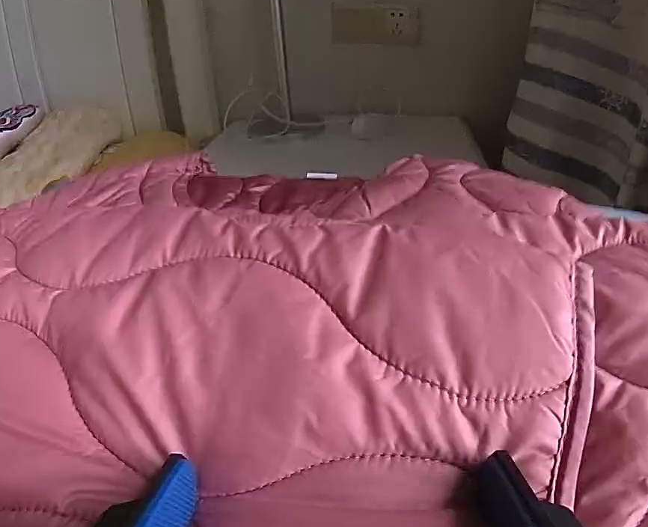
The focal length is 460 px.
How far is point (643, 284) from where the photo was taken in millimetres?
150

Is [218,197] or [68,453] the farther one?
[218,197]

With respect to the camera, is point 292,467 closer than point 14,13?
Yes

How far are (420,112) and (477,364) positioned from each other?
93.7 centimetres

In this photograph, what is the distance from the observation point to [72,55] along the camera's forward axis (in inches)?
36.20

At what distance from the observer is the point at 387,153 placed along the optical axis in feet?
2.583

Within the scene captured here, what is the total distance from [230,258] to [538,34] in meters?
0.698

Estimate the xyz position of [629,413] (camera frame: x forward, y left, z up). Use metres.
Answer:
(0.114, -0.094, -0.042)

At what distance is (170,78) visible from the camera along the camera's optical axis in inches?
37.69

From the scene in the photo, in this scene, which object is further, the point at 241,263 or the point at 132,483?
the point at 241,263

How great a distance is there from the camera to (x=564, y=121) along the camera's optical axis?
0.609 m

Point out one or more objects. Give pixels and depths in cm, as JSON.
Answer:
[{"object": "pale yellow cloth", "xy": [65, 150], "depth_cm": 84.5}, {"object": "striped curtain", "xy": [634, 127], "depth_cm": 47.9}, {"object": "pink quilted jacket", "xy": [260, 330], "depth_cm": 12.8}, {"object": "white nightstand", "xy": [396, 139], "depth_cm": 84.1}, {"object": "wall socket", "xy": [377, 24], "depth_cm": 87.4}]

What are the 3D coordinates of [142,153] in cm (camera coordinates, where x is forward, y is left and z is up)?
(90.1, 37.5, 24.0)

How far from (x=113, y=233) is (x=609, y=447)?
0.191m

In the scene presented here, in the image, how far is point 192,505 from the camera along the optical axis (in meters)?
0.098

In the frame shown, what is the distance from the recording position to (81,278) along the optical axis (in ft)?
0.499

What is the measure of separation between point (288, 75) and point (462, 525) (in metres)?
0.985

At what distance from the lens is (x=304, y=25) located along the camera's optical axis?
89.1cm
